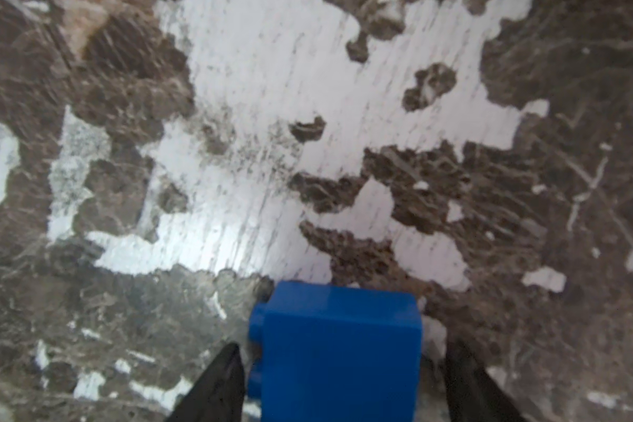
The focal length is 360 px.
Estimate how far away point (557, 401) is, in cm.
10.2
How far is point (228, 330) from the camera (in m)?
0.104
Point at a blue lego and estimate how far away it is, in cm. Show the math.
Location: (332, 380)
Edges: (261, 355), (418, 371)
Span in pixels = sqrt((418 - 261)^2 + (371 - 355)^2) = 158 px
True span ≈ 3.9 cm
Distance = focal length * true span / span in pixels = 360 * 3.9 / 158 = 8.9 cm
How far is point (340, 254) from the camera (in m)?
0.099
